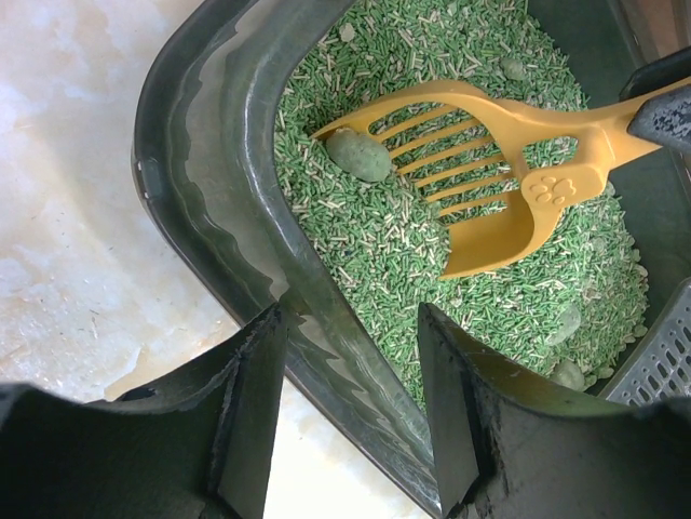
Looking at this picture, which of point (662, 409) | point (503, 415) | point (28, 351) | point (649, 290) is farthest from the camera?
point (649, 290)

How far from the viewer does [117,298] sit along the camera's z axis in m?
0.205

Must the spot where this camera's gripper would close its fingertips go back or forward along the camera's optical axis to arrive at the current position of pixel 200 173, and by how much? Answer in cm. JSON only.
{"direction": "back", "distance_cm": 2.0}

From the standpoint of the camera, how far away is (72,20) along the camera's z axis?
0.605 ft

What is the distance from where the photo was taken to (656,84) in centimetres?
14.2

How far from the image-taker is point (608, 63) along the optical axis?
0.238m

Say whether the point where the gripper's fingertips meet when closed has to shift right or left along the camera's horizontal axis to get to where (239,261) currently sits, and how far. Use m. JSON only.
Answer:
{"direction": "left", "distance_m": 0.041}

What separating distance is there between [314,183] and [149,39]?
0.338ft

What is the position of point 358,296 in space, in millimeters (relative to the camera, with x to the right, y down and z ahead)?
(4, 19, 217)

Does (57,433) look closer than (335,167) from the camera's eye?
Yes

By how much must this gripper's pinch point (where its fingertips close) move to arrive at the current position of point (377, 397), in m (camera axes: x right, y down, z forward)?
(0.009, 0.034, 0.014)

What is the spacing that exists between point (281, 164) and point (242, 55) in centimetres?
9.7

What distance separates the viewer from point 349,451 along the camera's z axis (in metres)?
0.268

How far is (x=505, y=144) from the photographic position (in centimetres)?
16.7

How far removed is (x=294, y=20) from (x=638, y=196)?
282 mm

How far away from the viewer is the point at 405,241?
21.7 cm

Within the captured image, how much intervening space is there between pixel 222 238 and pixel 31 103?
0.119 m

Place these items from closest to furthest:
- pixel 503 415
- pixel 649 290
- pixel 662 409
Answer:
pixel 662 409 < pixel 503 415 < pixel 649 290

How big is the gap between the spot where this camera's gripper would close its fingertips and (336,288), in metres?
0.015

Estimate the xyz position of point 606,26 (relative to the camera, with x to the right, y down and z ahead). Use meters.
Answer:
(0.138, -0.126, 0.225)

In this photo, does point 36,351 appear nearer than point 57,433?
No

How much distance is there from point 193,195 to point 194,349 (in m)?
0.112

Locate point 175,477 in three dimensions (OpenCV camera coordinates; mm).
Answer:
(-25, 31, 61)

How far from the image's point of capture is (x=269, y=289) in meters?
0.150

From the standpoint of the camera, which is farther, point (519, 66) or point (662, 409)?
point (519, 66)

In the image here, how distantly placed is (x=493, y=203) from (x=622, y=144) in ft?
0.257

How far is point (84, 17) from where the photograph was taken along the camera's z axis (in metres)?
0.186
